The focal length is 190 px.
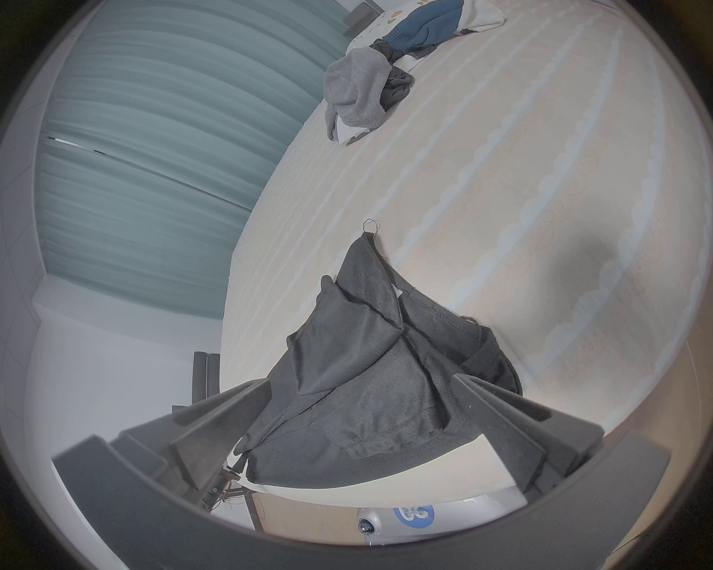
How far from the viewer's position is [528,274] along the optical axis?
0.352 ft

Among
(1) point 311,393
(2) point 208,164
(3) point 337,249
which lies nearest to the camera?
(1) point 311,393

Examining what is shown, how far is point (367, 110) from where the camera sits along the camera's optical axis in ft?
0.876

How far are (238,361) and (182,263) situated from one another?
1708 mm

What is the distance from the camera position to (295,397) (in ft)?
0.835

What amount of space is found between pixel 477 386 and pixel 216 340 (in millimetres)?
2826

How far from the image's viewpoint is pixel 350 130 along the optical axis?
0.321 metres

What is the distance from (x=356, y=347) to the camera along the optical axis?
0.189 m

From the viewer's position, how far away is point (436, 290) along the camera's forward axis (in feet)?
0.530

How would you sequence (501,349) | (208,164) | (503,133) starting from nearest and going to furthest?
(501,349), (503,133), (208,164)

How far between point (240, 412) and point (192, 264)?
221.1 cm

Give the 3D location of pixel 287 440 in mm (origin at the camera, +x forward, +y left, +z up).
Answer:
(245, 110, -245)

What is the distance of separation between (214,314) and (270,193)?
2094 millimetres

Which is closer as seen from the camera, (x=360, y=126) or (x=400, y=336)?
(x=400, y=336)

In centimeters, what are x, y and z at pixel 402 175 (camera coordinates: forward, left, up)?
(22.5, -6.0, 14.3)

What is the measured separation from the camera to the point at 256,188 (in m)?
1.309

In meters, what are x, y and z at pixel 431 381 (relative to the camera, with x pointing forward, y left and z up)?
(0.131, -0.056, -0.072)

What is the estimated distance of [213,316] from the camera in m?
2.171

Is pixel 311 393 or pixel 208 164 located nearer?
pixel 311 393

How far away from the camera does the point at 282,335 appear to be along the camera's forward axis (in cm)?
35.3

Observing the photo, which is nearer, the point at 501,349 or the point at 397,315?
the point at 501,349

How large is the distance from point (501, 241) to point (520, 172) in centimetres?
7.1

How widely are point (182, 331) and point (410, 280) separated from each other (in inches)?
109.74
